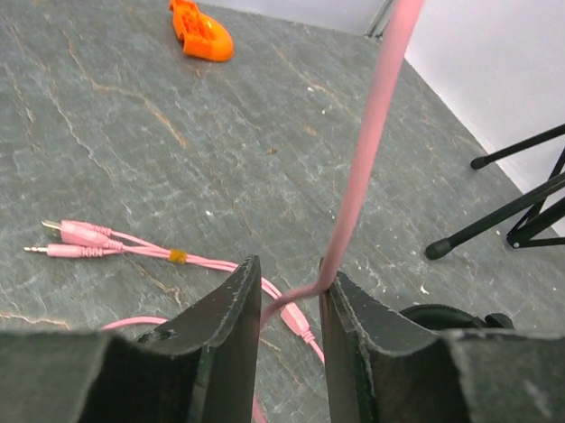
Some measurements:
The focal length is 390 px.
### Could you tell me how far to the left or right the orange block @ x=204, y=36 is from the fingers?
left: 10.9 centimetres

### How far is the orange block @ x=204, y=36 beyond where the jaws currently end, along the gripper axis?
39.3 centimetres

